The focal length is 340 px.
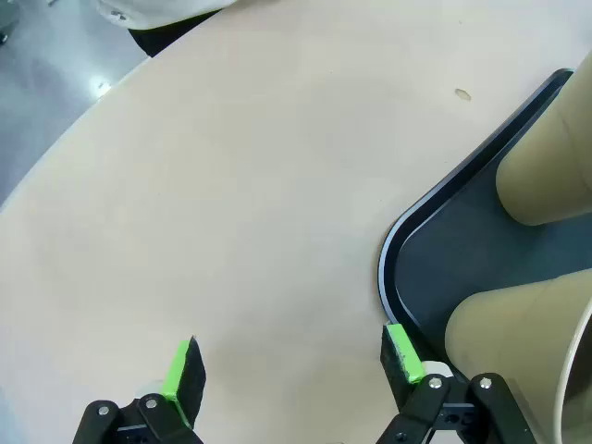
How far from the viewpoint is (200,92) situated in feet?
0.938

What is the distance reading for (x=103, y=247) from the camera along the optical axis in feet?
0.881

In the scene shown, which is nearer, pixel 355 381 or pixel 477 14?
pixel 355 381

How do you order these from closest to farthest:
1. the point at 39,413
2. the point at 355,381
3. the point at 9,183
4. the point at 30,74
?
the point at 355,381
the point at 39,413
the point at 9,183
the point at 30,74

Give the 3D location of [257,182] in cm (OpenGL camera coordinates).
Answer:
(-2.9, 3.4, -26.2)

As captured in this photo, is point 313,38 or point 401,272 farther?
point 313,38

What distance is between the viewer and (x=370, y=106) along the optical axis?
0.264 meters

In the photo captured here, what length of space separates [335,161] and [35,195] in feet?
1.054

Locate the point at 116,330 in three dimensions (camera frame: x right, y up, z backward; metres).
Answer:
(-0.155, -0.091, -0.253)

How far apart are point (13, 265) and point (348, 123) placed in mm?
384

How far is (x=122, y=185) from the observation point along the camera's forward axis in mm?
278

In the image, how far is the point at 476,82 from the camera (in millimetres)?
258

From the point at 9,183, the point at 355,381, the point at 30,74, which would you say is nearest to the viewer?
the point at 355,381

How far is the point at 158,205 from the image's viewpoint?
0.882ft

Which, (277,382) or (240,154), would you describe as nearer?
(277,382)

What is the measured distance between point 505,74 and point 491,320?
0.811 feet

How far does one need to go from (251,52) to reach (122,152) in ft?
0.508

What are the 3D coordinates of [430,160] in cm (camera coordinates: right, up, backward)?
(10.9, 5.2, -25.0)

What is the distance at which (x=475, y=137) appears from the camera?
0.249 m

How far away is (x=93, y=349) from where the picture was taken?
252 mm

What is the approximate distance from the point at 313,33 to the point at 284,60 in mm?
43

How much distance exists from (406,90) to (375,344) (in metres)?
0.210

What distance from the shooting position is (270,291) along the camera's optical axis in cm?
24.5
